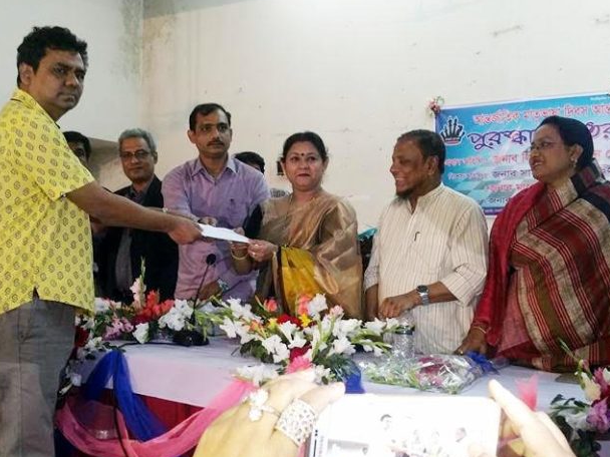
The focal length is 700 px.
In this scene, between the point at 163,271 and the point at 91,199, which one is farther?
the point at 163,271

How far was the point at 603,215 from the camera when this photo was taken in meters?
2.13

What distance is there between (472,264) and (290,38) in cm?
381

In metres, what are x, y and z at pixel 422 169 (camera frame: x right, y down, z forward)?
(0.43, -0.21, 2.55)

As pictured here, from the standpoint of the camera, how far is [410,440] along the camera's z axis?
2.31ft

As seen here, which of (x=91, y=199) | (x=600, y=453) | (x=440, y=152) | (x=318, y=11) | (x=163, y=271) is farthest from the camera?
(x=318, y=11)

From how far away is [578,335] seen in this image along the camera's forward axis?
6.76 feet

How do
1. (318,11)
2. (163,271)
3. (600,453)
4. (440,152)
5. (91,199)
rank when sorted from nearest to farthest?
(600,453) < (91,199) < (440,152) < (163,271) < (318,11)

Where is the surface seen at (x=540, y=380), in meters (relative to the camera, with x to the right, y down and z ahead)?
(0.65, 0.42, 1.93)

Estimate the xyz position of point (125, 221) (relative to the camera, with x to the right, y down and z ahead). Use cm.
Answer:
(-51, -2, 196)

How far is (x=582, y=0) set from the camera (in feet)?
14.6

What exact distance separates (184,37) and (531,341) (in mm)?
5062

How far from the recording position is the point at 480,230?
2.46 meters

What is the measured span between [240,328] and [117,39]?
4996 mm

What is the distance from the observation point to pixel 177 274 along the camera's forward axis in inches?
134

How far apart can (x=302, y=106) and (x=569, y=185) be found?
366 cm

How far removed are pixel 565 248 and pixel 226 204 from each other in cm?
164

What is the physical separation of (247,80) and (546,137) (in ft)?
13.2

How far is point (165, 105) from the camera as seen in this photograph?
6.49m

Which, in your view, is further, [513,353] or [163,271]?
[163,271]

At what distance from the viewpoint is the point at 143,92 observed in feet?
21.7

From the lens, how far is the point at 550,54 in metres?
4.55

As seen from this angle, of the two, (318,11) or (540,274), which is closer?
(540,274)
